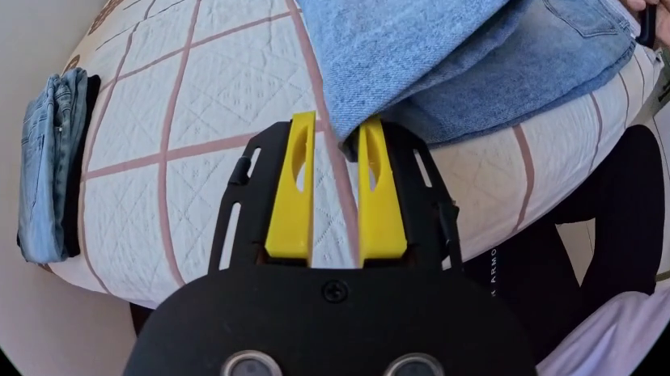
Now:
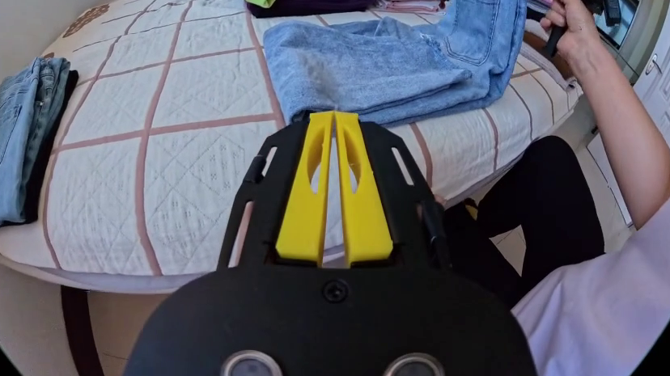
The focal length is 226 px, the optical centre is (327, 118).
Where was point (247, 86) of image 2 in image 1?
[281, 76]
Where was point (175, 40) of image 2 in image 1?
[195, 15]
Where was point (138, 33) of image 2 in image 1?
[157, 15]
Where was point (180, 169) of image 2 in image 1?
[205, 209]
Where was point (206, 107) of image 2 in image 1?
[230, 115]
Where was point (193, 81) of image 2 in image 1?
[214, 73]
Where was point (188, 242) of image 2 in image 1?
hidden
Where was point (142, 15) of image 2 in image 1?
out of view
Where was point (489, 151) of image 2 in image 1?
[590, 153]
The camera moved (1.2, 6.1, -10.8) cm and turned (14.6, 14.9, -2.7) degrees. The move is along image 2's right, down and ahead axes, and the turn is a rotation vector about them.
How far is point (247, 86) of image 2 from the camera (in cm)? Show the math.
Match in image 1: (281, 76)
Lens distortion: small
Without the rotation = (281, 76) rotated by (-14.6, -14.9, 2.7) degrees = (217, 129)
Shift in y = 129 - 86 = 43 px
Pixels from centre = 129 - 118 = 11 px
Depth = (focal length × move down - pixels from centre × move ahead) / shift = (226 × 6.1 - 11 × (-10.8)) / 43 = (1378.6 - (-118.8)) / 43 = 1497.4 / 43 = 34.8 cm
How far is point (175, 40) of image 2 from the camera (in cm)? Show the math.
Match in image 1: (195, 15)
Lens distortion: too large to triangulate
Depth by eye ≈ 44.3 cm
